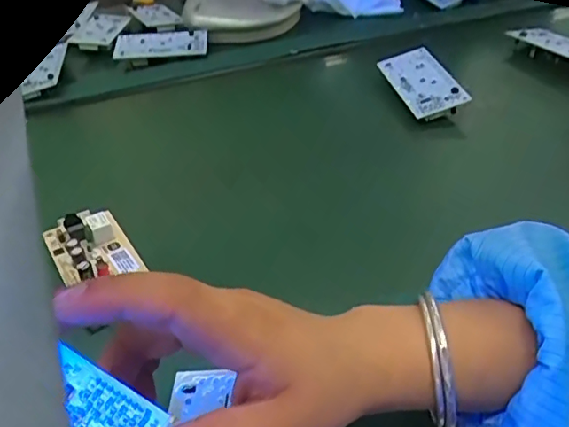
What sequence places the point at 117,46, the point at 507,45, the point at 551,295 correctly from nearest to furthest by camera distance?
1. the point at 551,295
2. the point at 507,45
3. the point at 117,46

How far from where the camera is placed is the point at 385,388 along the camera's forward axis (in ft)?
0.711

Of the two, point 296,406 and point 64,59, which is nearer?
point 296,406

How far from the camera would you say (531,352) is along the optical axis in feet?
0.769

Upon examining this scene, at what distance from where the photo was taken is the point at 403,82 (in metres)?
0.536

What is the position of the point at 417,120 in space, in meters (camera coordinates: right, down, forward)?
(0.128, -0.089, 0.518)

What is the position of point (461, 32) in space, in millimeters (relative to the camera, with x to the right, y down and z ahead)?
(221, -226, 674)

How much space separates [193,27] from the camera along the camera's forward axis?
0.689 m

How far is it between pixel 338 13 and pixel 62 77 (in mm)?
358

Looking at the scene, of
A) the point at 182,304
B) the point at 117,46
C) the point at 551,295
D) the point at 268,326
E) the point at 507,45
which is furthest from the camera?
the point at 117,46

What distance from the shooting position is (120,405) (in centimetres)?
17.9

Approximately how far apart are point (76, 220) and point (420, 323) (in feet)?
0.954

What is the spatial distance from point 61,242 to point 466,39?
1.701 feet

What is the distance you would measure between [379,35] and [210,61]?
21.9 centimetres

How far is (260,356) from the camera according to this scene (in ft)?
0.601

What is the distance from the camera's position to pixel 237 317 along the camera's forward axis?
18.4 cm

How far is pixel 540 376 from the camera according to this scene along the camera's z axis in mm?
216

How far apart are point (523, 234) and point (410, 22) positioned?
461 mm

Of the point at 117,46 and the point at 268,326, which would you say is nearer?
the point at 268,326

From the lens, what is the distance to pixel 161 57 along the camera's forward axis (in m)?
0.652

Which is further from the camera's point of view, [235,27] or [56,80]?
[235,27]

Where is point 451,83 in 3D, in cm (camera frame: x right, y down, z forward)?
(16.0, -12.4, 51.7)

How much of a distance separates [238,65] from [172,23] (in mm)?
140
